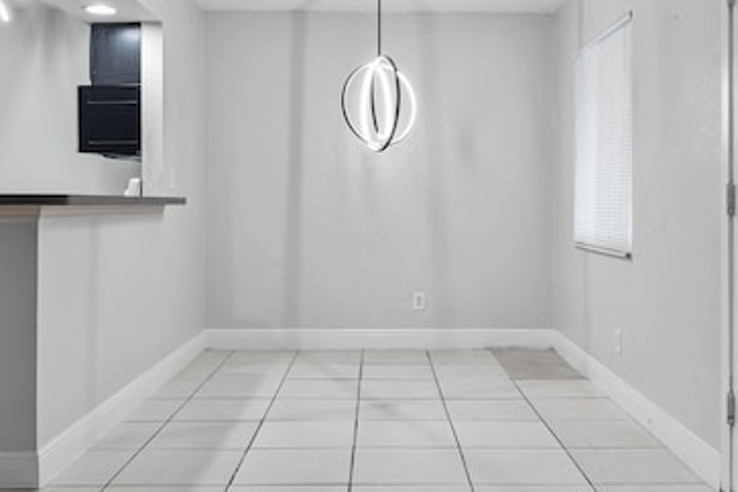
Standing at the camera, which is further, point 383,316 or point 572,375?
point 383,316

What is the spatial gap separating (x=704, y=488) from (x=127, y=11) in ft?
12.2

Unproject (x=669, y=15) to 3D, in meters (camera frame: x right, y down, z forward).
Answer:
(1.31, -1.00, 3.25)

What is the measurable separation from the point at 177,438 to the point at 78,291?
81 cm

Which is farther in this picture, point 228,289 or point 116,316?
point 228,289

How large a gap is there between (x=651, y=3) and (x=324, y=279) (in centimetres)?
305

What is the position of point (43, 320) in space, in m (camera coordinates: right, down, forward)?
(-1.23, 0.28, 2.96)

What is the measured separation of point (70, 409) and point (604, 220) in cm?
292

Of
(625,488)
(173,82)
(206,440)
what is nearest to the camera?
(625,488)

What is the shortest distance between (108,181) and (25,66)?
1044 millimetres

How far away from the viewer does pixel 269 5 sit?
17.5ft

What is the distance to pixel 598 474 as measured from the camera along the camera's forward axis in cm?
304

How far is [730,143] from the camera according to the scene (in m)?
2.68

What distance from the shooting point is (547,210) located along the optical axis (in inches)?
223

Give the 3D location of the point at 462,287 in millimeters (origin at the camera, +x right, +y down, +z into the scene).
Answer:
(690, 301, 5673)

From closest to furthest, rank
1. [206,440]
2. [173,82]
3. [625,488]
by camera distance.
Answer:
[625,488] < [206,440] < [173,82]

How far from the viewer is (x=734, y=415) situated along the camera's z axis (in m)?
2.72

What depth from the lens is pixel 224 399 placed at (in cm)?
424

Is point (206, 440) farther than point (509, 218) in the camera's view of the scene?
No

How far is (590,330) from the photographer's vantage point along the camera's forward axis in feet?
15.3

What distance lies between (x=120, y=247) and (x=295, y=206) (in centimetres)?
196

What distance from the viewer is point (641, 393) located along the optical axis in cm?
372

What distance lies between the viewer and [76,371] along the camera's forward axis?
330 centimetres
